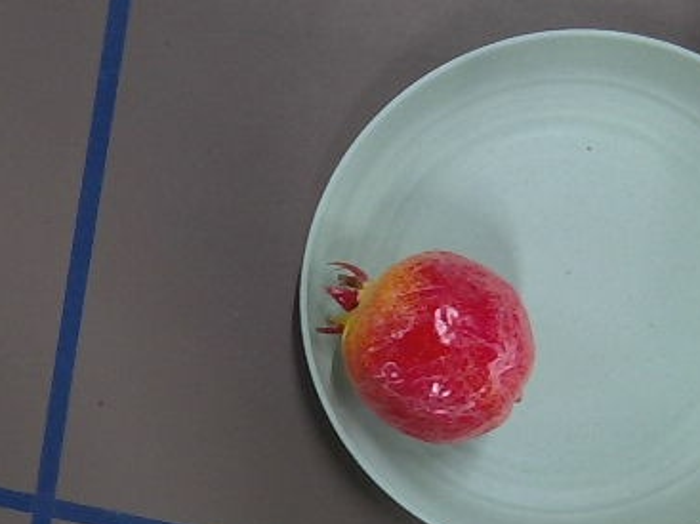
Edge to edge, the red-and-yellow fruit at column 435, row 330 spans 7.5 cm.
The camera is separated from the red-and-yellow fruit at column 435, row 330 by 34.1 cm.
